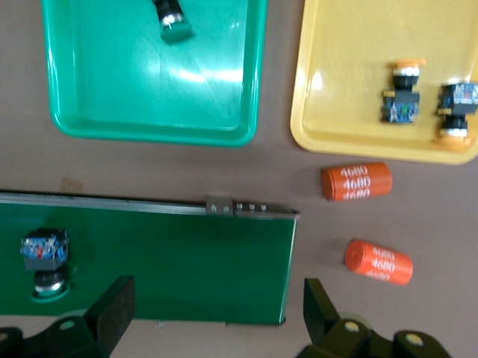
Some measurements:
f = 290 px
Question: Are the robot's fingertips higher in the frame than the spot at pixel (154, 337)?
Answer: Yes

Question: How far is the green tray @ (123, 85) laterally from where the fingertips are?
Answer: Left by 137 millimeters

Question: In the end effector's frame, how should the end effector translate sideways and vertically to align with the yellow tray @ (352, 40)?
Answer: Right by 156 millimeters, up by 213 millimeters

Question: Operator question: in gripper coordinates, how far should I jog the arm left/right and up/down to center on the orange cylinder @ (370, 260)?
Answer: Right by 194 millimeters, down by 79 millimeters

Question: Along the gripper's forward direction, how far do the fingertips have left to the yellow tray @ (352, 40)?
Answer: Around 227 millimeters

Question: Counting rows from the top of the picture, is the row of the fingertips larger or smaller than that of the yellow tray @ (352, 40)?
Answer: Larger

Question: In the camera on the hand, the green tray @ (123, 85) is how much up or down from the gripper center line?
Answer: Up by 157 millimeters

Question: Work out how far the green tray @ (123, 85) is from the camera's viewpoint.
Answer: Around 367 millimeters

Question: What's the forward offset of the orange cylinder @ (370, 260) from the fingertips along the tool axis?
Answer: Around 227 millimeters

